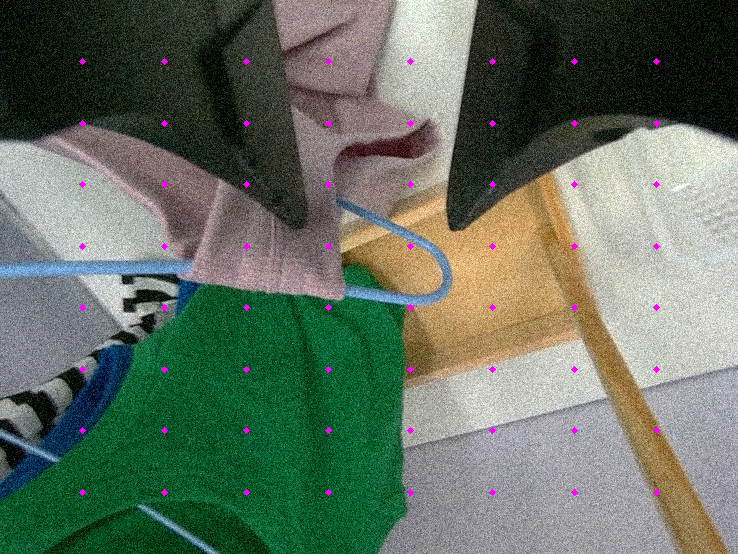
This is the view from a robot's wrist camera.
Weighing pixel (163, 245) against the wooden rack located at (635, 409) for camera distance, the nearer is the wooden rack located at (635, 409).
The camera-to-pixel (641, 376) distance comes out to 624 millimeters.
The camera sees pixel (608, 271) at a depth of 553 millimeters.
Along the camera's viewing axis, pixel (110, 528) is 309 millimeters out.
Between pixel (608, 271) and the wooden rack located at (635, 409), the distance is 333 millimeters.
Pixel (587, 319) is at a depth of 353 millimeters.
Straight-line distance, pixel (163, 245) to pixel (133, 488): 378 millimeters.
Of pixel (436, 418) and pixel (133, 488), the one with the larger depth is pixel (436, 418).
